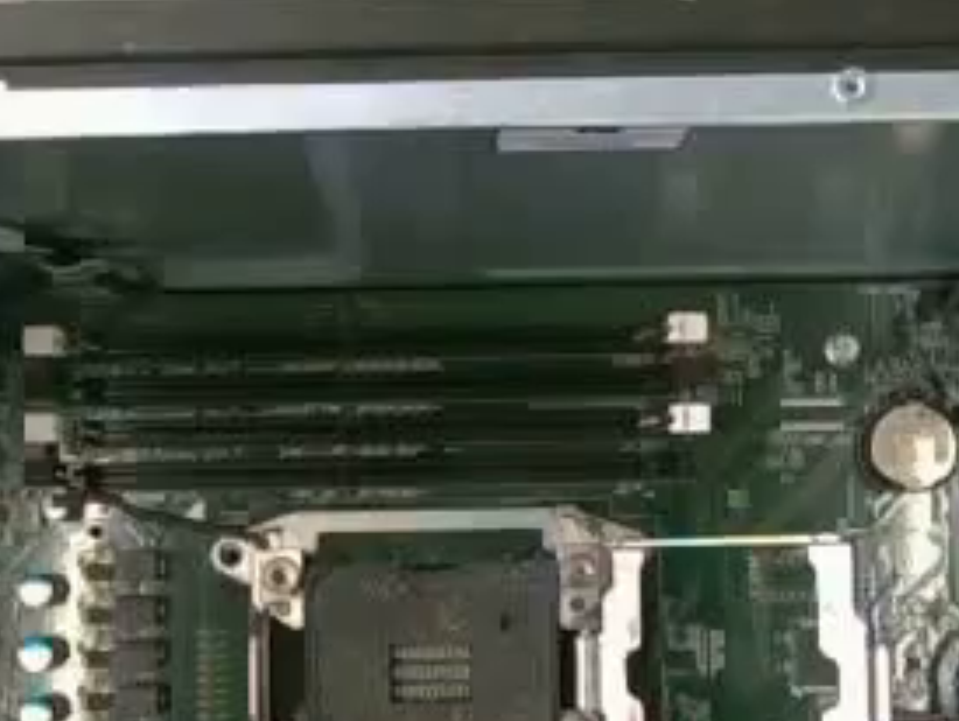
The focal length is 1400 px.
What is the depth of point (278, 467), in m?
0.329
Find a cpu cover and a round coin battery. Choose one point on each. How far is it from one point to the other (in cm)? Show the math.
Cpu cover: at (838, 684), depth ≈ 32.4 cm
Round coin battery: at (908, 439), depth ≈ 32.3 cm
Offset across the image ≈ 5.9 cm
Depth offset = 32.4 − 32.3 = 0.1 cm
Total distance = √(offset across the image² + depth offset²) = √(5.9² + 0.1²) = 5.9 cm
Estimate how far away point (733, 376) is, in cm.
33.0
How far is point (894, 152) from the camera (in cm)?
23.1
